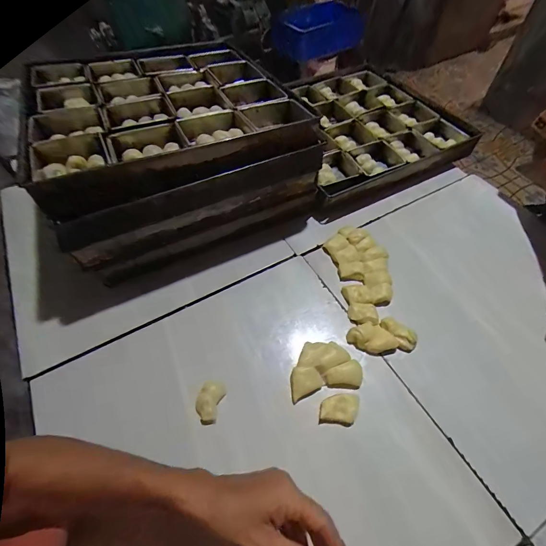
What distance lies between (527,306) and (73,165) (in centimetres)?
84.0

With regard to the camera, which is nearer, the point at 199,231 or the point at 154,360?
the point at 199,231

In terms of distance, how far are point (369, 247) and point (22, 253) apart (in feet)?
2.850

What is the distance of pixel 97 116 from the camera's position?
54.5 centimetres

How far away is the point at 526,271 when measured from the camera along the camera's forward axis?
0.596 metres

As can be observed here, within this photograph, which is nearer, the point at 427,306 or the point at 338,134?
the point at 427,306

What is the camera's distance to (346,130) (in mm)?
823

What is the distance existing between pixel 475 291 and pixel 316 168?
41.1 centimetres

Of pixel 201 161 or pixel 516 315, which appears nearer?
pixel 201 161

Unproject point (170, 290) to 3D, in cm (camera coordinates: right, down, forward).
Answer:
(-19.0, 3.3, 56.2)

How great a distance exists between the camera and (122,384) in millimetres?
660

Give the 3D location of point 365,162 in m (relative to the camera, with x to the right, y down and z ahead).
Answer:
(0.227, -0.270, 0.748)

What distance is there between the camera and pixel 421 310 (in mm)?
664

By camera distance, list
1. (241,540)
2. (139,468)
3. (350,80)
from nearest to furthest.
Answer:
(241,540) → (139,468) → (350,80)

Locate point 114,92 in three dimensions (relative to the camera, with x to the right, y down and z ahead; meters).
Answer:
(-0.321, -0.365, 0.617)

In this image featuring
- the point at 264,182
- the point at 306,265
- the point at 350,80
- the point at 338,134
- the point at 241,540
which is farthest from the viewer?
the point at 350,80

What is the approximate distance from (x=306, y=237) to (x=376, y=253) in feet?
0.474

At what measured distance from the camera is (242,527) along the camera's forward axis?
0.876 feet

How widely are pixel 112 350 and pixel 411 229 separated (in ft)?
2.231

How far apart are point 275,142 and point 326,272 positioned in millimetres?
253

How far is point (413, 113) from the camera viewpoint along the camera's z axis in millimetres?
856

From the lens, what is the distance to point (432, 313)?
658 millimetres

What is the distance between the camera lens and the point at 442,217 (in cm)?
66.8
